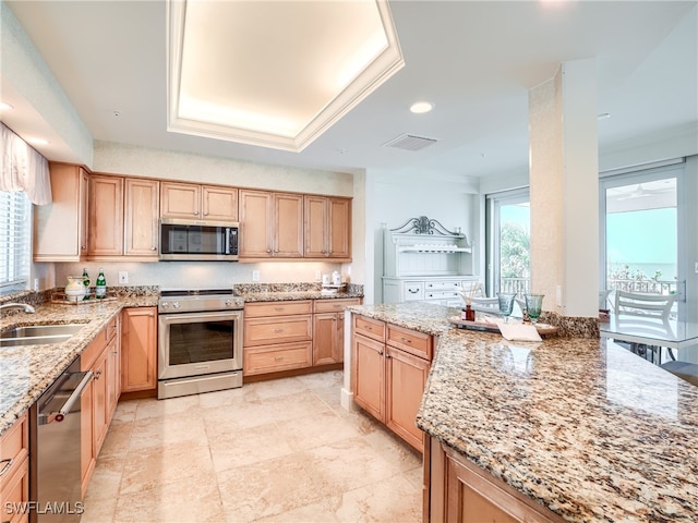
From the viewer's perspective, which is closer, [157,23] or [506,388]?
[506,388]

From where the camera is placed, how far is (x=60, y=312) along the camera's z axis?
103 inches

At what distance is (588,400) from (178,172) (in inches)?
156

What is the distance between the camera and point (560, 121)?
83.0 inches

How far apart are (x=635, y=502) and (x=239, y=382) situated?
357 centimetres

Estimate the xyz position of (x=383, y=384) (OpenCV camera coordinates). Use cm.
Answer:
(25, 90, 262)

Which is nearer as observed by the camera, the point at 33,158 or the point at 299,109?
the point at 33,158

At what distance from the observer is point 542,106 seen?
7.37 ft

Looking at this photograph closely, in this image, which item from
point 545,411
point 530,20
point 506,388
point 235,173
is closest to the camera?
point 545,411

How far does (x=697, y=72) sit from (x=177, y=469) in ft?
15.3

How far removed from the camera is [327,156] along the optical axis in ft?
13.0

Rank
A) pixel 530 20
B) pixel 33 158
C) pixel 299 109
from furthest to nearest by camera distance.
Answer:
pixel 299 109
pixel 33 158
pixel 530 20

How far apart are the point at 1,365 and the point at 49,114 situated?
5.30 ft

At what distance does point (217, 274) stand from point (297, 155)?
168 centimetres

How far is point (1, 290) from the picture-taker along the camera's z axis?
2.50m

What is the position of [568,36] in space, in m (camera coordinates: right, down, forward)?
(1.11, -1.14, 1.81)

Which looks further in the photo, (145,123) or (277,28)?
(145,123)

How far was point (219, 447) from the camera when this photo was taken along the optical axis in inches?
98.6

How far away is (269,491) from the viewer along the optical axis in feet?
6.69

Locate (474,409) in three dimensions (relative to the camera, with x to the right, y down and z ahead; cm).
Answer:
(36, 42, 102)

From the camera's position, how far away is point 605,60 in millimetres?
2020

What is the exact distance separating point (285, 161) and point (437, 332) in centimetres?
292

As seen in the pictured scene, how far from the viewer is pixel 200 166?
3910 millimetres
